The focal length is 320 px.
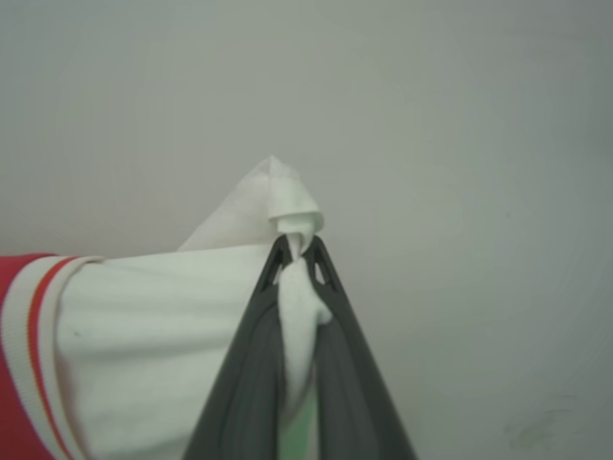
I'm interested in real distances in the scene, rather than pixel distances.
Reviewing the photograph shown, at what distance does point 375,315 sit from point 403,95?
9.10 inches

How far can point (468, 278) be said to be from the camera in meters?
0.346

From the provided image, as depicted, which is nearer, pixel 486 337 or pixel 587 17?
pixel 587 17

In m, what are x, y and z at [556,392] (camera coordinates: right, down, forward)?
(0.317, 0.206, 0.390)

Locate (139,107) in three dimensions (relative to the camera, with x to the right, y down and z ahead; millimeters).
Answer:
(-158, -116, 285)

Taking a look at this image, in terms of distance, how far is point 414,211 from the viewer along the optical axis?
0.325m

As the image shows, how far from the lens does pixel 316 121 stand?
297 millimetres

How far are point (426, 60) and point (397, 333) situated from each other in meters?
0.285

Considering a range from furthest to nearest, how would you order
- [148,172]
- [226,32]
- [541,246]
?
[541,246] → [148,172] → [226,32]

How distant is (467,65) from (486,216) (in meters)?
0.151

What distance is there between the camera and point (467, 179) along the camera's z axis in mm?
318

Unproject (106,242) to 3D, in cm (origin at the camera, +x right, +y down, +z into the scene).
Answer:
(-21.0, 1.3, 31.8)

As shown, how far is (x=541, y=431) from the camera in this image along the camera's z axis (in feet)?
1.324

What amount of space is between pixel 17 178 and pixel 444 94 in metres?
0.429

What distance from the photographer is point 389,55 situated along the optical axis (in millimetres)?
285

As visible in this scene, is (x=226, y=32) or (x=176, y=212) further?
(x=176, y=212)

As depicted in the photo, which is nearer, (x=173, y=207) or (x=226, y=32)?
(x=226, y=32)

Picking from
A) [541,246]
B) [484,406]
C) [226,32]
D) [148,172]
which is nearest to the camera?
[226,32]

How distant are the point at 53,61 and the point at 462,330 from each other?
50.1 cm

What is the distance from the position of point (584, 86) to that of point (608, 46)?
0.044 m

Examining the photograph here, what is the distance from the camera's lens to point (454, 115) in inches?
11.81

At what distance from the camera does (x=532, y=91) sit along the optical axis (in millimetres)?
296

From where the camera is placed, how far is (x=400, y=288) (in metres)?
0.345
